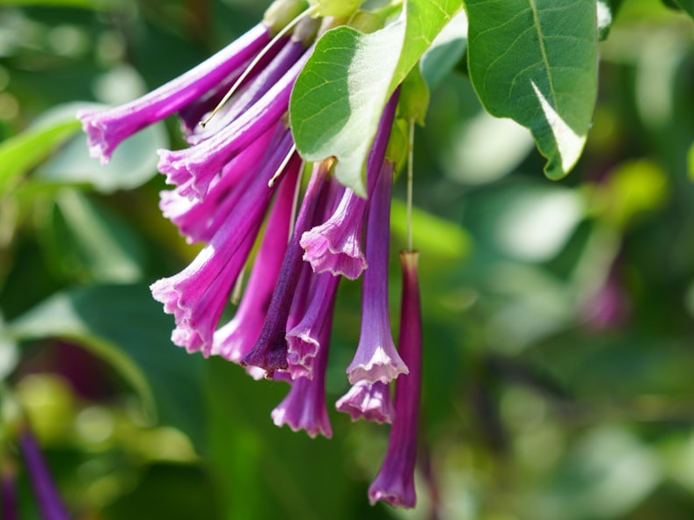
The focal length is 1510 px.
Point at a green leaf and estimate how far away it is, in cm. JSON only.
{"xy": [365, 77], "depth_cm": 22.2}
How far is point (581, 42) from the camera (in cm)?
22.8
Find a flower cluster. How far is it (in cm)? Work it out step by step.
Location: (294, 239)
Opposite edges: (202, 63), (406, 506)
Apparent span = sqrt((406 - 202)^2 + (506 - 63)^2) = 488 px
Actual span: about 8.0 cm
Distance = focal length * actual span / apparent span = 1510 * 8.0 / 488 = 24.8 cm
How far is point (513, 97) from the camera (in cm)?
22.9
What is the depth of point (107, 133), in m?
0.258
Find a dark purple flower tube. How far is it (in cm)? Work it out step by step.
Location: (405, 400)
Opposite edges: (396, 504), (415, 253)
Apparent span = sqrt((415 - 396)^2 + (504 - 253)^2) = 252 px
Actual span: about 4.3 cm
Distance = focal length * actual span / apparent span = 1510 * 4.3 / 252 = 25.8 cm
